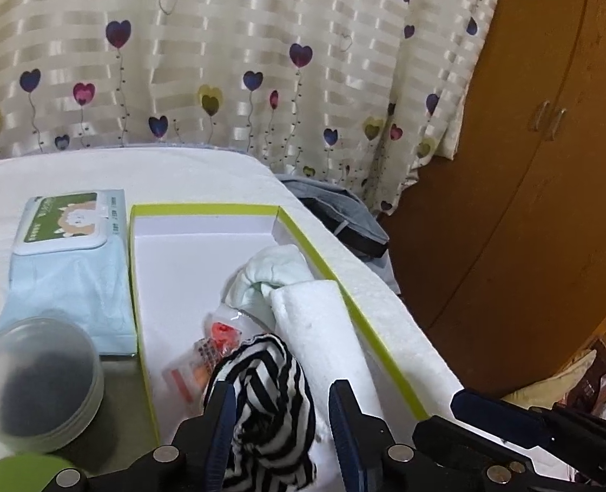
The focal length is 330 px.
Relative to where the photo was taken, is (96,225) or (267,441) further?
(96,225)

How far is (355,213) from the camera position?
0.78 metres

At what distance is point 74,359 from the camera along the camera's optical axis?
0.12 metres

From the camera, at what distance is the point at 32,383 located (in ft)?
0.33

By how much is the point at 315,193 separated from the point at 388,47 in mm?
472

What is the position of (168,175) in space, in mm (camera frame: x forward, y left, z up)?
(413, 176, 98)

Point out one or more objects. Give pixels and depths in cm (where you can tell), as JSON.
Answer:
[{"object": "wooden wardrobe", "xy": [551, 152]}, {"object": "green-rimmed white box", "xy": [151, 314], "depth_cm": 21.7}, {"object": "pale green roll", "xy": [275, 266], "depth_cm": 22.7}, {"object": "rolled white towel", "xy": [318, 331], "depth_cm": 18.6}, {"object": "small plastic packet", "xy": [205, 358], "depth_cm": 16.7}, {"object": "wipes pack", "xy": [70, 255], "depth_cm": 15.6}]

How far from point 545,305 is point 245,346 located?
33.18 inches

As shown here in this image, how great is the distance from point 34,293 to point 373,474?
0.18m

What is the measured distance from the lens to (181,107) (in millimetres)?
636

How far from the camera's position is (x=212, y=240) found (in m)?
0.32

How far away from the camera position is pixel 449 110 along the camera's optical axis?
33.77 inches

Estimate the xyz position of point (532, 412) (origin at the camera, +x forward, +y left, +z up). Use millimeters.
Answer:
(122, -118, -76)

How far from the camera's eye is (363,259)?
2.374 feet

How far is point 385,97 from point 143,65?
637 mm

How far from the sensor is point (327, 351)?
0.18m

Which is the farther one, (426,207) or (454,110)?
(426,207)

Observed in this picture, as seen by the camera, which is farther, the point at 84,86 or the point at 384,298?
the point at 84,86
